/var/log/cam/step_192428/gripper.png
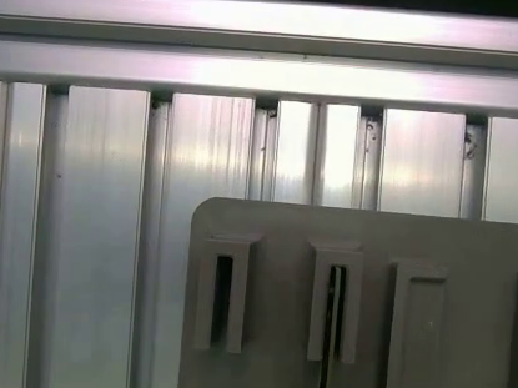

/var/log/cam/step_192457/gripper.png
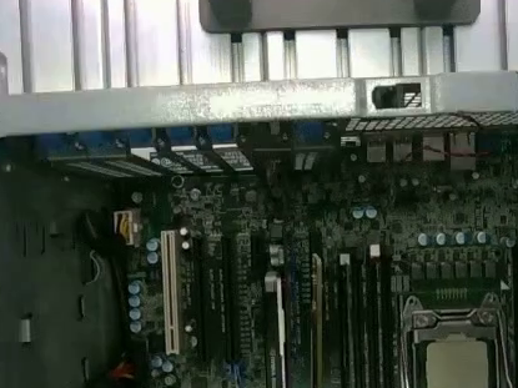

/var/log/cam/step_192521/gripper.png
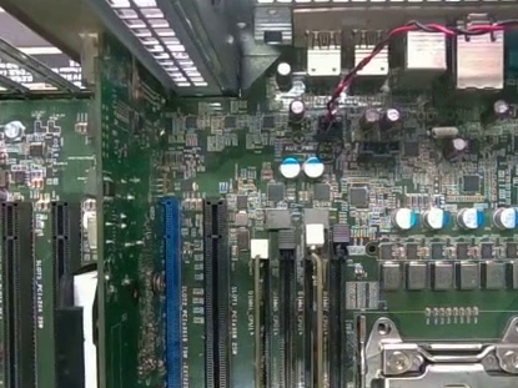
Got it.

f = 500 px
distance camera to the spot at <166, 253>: 19 centimetres
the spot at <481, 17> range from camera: 17 centimetres
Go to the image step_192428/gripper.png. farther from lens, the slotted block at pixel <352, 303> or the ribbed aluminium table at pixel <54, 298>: the ribbed aluminium table
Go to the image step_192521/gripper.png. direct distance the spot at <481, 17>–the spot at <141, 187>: 13 centimetres
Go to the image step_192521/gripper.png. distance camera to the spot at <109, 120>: 14 centimetres
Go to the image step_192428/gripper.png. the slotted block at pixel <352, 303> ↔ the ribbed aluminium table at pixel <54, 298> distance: 11 centimetres
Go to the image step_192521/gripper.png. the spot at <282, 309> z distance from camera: 20 centimetres
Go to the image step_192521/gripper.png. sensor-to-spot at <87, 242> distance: 21 centimetres
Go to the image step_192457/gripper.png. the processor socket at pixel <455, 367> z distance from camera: 33 centimetres
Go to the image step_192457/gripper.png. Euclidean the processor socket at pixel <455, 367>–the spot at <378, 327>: 6 centimetres
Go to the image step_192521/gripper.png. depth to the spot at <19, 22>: 14 centimetres
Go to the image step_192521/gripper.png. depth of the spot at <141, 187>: 17 centimetres
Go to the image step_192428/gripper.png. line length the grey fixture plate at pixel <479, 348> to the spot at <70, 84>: 18 centimetres
